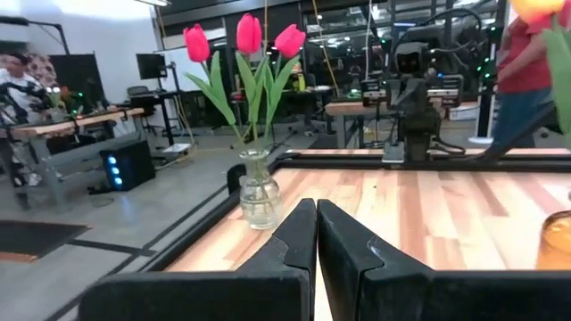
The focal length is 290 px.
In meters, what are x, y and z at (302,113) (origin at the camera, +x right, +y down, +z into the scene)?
(0.221, -0.807, 4.719)

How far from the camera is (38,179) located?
9.998 feet

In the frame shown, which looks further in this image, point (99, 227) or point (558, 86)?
point (99, 227)

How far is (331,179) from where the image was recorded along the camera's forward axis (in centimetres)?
70.1

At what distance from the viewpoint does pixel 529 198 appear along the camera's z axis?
51.2 cm

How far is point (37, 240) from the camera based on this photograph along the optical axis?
2362 millimetres

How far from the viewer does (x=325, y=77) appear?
4.90 m

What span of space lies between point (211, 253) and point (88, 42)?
5131 mm

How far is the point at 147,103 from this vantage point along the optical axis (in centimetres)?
387.0

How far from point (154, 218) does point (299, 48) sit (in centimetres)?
250.2

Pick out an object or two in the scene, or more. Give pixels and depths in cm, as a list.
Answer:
- red tulips (248,37): 36.9 cm

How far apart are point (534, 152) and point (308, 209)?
0.83 m

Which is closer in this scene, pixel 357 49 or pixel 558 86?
pixel 558 86

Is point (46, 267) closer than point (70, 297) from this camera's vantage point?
No

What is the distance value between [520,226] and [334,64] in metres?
4.77

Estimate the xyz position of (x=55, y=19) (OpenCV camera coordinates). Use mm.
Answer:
(-3084, -1910, 3790)

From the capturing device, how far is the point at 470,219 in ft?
1.53

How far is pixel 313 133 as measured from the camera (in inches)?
189.13
